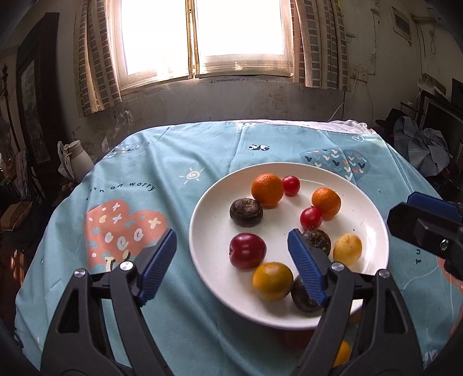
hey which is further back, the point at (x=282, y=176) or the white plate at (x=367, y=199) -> Farther: the point at (x=282, y=176)
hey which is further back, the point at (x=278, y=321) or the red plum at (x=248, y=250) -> Farther: the red plum at (x=248, y=250)
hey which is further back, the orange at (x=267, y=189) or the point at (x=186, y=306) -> Farther: the orange at (x=267, y=189)
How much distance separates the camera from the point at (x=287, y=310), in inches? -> Somewhere near 5.1in.
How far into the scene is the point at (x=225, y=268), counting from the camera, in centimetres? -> The depth is 17.7cm.
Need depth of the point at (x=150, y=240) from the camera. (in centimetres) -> I'd say 20.6cm.
